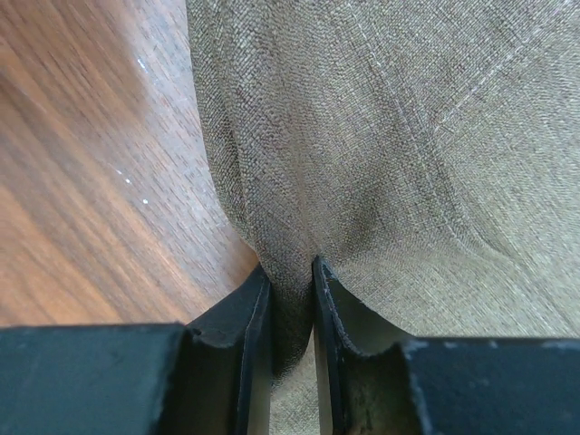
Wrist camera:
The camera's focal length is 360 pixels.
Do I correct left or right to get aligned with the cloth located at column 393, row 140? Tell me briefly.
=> From what I can see, right.
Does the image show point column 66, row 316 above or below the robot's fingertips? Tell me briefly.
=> In the image, point column 66, row 316 is below the robot's fingertips.
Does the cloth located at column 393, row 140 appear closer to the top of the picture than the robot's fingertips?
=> Yes.
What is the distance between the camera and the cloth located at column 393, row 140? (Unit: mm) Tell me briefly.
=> Somewhere near 132 mm.
